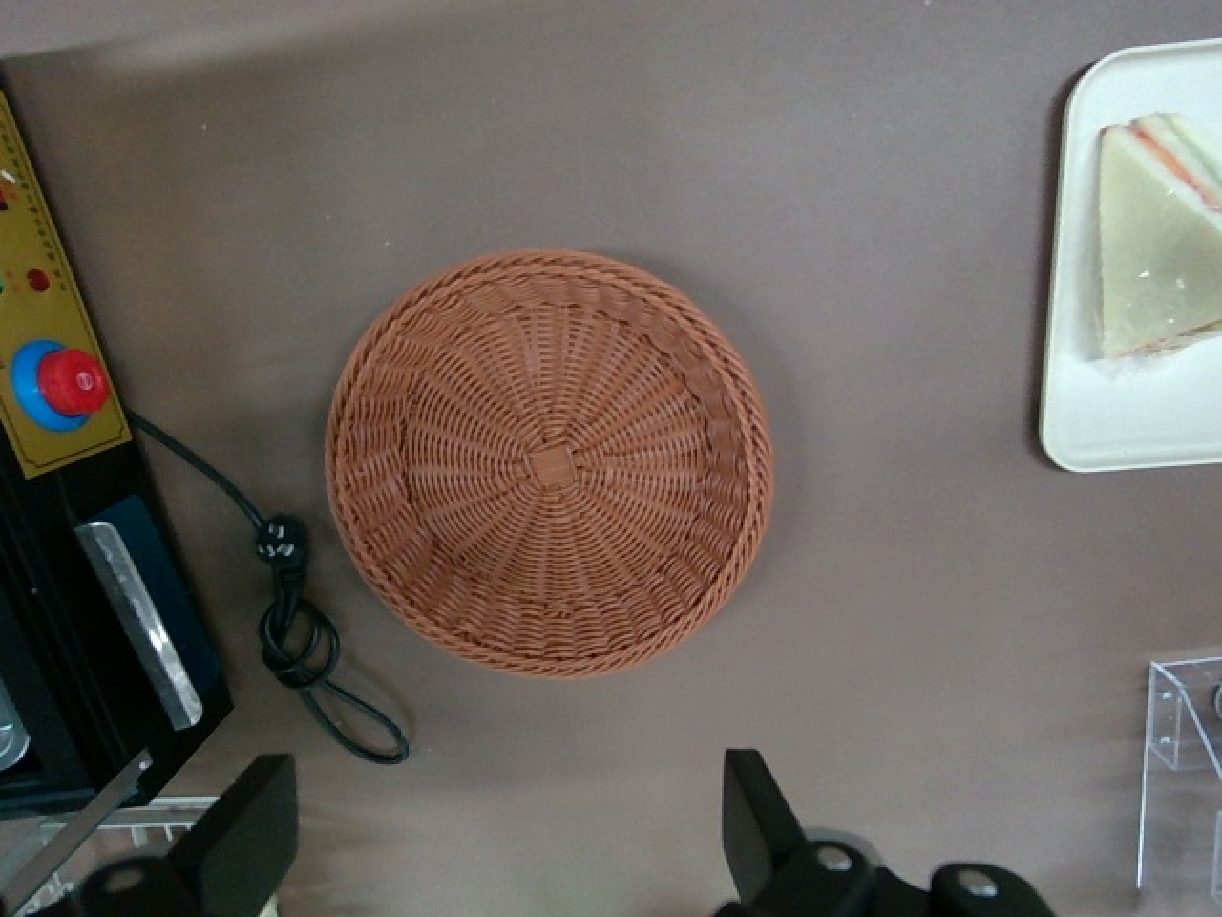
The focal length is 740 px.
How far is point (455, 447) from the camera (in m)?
0.524
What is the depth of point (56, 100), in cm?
48.4
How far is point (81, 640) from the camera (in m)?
0.448
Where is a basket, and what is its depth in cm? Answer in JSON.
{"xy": [548, 447], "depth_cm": 52.2}
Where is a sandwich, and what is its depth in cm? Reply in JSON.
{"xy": [1159, 167], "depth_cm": 44.1}
